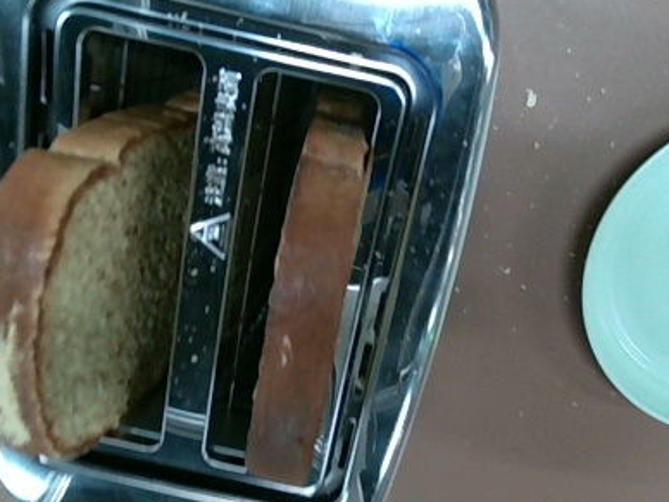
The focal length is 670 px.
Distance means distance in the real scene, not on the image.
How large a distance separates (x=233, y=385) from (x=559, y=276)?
23.2 centimetres

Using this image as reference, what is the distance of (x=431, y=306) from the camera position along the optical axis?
0.701ft

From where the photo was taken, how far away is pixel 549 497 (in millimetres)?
440

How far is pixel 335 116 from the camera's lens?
206mm

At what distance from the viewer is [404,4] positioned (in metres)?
0.182

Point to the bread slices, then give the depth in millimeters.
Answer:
(90, 292), 199 millimeters

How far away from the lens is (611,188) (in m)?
0.369

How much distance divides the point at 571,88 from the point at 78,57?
256 millimetres

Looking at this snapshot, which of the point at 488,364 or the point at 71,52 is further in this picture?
the point at 488,364

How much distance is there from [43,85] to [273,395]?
116mm

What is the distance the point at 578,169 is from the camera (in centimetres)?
36.8

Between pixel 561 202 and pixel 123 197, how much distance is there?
0.844 ft

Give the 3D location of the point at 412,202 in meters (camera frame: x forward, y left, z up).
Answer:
(0.201, -0.024, 0.014)

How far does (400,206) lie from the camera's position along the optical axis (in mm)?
201

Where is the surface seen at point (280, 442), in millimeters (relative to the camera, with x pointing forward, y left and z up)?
(184, 15, -53)

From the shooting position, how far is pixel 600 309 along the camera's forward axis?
37.8 cm

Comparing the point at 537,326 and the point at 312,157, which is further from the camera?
the point at 537,326

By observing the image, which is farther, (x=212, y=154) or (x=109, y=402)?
(x=109, y=402)
